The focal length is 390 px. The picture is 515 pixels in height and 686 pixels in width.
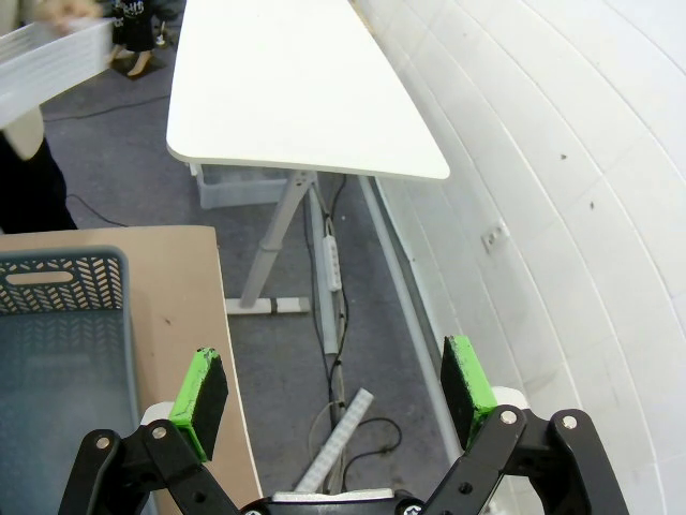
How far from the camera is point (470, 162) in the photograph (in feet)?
4.46

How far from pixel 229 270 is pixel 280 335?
34.0 centimetres

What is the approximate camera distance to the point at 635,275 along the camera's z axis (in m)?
0.79

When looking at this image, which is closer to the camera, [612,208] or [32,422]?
[32,422]

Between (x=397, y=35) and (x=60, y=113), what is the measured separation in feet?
6.38

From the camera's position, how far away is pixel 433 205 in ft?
5.19

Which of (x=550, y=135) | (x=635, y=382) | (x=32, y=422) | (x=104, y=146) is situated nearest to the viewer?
(x=32, y=422)

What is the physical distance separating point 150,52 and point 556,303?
2800 millimetres

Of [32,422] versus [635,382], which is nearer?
[32,422]

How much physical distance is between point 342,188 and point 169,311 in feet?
5.93

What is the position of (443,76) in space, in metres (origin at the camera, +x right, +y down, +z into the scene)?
(0.398, -0.783, 1.462)

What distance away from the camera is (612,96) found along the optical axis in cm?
79.5

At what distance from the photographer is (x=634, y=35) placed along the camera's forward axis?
0.69 meters

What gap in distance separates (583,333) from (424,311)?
0.83 metres

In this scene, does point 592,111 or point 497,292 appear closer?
point 592,111

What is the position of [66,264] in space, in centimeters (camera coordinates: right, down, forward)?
(-26.5, 0.0, 30.1)

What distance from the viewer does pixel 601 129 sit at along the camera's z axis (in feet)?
2.79

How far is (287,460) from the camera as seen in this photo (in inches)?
52.00

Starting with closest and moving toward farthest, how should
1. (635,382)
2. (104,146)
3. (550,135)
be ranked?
(635,382)
(550,135)
(104,146)

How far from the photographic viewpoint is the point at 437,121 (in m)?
1.52

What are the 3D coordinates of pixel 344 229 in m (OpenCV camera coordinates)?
(-0.016, -0.186, 2.034)

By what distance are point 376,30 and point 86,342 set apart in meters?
2.16

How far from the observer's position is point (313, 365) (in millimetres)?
1575
